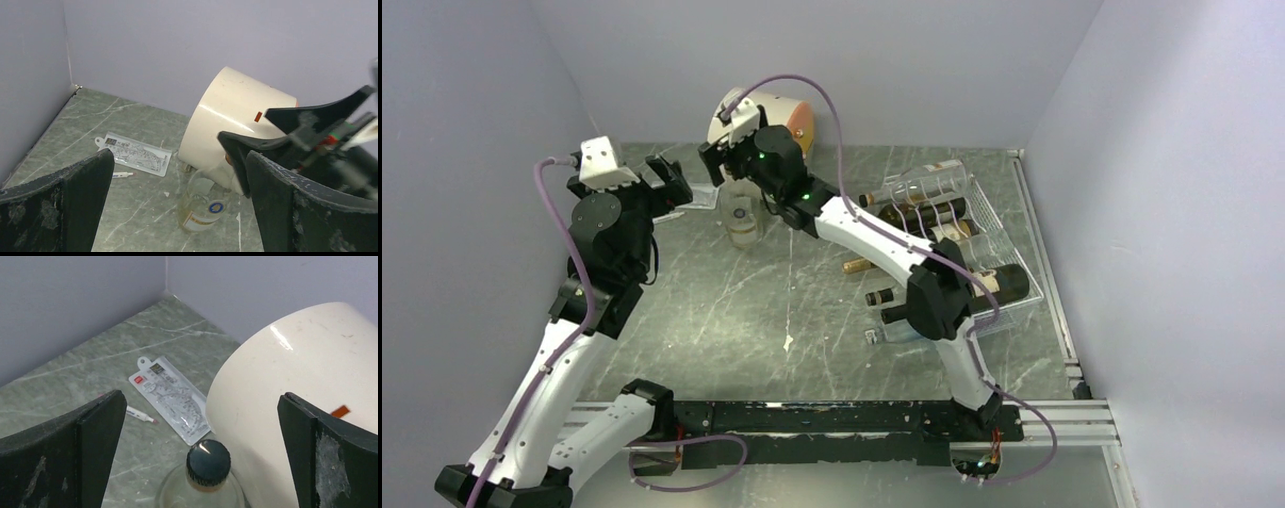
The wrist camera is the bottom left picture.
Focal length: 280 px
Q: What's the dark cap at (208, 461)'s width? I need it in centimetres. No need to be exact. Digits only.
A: 3
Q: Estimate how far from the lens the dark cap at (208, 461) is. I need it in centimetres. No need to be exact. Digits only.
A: 18
